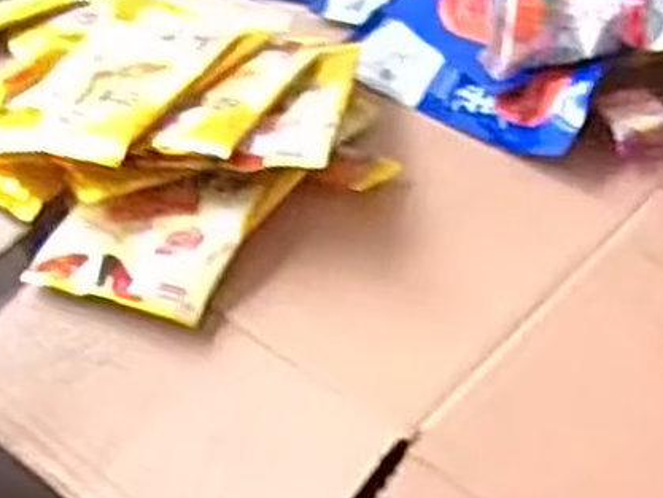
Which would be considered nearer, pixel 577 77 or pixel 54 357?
pixel 54 357

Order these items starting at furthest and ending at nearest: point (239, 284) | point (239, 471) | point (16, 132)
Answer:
point (16, 132), point (239, 284), point (239, 471)

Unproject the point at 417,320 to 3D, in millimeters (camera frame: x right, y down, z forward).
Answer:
(44, 37, 609)

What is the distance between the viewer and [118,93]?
68.3 cm

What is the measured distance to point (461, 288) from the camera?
0.62 m

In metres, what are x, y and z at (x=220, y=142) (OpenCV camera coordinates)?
(-0.061, -0.058, 0.641)

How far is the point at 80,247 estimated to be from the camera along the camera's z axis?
635mm

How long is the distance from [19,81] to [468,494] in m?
0.39

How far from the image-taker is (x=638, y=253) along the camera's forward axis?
630 mm

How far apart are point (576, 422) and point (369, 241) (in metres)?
0.16

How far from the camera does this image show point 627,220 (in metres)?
0.65

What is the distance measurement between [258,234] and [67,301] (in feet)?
0.35

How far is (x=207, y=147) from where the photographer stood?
0.64 metres

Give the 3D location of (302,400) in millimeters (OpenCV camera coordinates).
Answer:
(-14, 72, 570)

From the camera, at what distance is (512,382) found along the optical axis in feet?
1.85

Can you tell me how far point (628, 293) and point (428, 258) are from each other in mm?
106

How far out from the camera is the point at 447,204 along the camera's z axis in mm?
664

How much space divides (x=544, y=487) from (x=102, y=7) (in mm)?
452

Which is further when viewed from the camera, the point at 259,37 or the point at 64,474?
the point at 259,37

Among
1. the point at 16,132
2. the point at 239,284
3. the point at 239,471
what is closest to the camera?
the point at 239,471

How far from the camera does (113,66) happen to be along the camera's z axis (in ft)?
2.35

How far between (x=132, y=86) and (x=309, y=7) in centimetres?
16.5

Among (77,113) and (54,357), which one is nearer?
(54,357)
